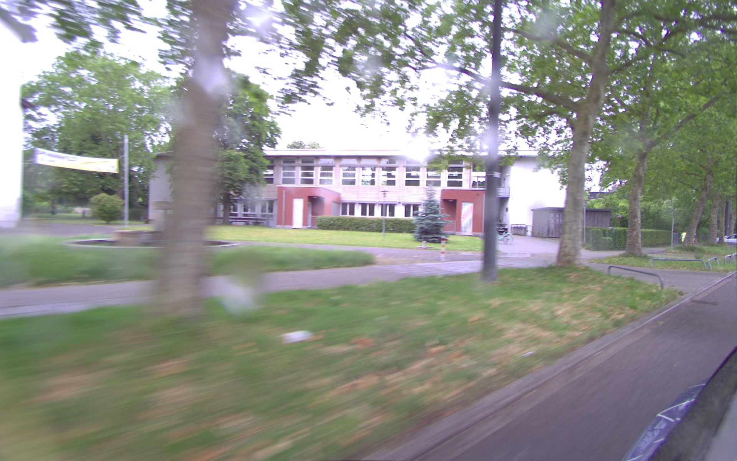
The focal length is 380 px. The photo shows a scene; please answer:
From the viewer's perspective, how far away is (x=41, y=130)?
4428cm

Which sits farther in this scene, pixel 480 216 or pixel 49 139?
pixel 49 139

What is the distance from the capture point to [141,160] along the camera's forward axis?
41.8 meters

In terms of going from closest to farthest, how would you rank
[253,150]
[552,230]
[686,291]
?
1. [686,291]
2. [552,230]
3. [253,150]

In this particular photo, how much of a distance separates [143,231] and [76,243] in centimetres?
214

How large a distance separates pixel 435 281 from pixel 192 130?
6321mm

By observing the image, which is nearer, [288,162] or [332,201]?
[332,201]

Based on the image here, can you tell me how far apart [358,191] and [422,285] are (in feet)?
115

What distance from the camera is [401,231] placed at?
32.5 metres

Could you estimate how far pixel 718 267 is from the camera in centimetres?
1495

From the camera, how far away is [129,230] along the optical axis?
28.6 metres

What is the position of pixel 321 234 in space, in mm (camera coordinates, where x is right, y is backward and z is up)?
(-3014, -26936, -580)

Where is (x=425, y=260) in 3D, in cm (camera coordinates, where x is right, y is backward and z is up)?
(229, -1416, -123)

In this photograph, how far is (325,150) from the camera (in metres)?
46.5

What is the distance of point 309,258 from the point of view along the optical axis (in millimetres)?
11216

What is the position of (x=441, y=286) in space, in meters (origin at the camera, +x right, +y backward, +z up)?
(1.62, -7.88, -1.20)

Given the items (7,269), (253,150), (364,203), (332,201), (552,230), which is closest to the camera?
(7,269)

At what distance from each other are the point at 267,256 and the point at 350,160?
1561 inches

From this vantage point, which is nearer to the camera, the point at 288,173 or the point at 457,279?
the point at 457,279

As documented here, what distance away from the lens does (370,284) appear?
782cm

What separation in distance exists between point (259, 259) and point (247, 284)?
2672 mm

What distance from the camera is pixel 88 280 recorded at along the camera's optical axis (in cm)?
737

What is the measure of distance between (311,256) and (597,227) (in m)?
22.3
